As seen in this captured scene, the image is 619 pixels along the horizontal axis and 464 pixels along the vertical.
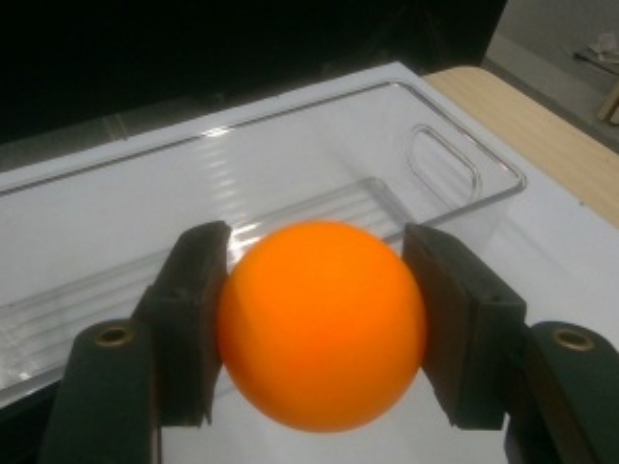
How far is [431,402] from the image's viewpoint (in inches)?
8.45

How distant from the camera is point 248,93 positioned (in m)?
1.432

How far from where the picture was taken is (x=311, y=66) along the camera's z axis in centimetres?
146.3

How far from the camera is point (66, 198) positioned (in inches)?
8.02

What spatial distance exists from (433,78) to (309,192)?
0.225 metres

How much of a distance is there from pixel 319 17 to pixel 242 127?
49.11 inches

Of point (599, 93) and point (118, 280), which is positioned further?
point (599, 93)

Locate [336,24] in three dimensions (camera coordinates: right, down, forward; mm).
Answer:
(81, -627, 1376)

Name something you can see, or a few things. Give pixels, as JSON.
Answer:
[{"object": "orange ball", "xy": [322, 324]}]

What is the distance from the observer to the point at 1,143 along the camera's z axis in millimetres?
1156

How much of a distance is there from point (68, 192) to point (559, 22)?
7.695 feet

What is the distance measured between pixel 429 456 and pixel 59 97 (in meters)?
1.269

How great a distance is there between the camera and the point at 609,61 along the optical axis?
180.9cm

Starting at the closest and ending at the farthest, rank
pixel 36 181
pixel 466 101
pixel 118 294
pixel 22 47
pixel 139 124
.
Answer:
1. pixel 36 181
2. pixel 118 294
3. pixel 466 101
4. pixel 22 47
5. pixel 139 124

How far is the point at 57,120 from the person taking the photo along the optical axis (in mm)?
1193

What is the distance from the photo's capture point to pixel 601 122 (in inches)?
61.40

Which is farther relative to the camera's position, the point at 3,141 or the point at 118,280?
the point at 3,141

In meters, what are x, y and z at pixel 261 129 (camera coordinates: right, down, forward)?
(-0.025, -0.053, 0.235)
